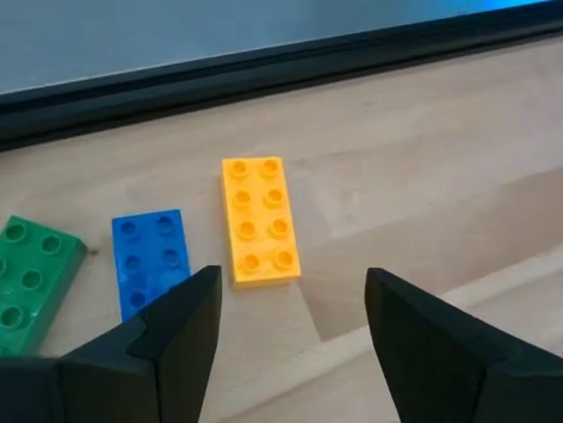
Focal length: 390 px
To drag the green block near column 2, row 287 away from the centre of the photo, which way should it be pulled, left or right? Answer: left
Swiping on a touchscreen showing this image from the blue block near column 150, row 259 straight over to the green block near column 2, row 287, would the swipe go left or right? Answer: left
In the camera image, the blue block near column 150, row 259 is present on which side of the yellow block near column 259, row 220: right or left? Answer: left
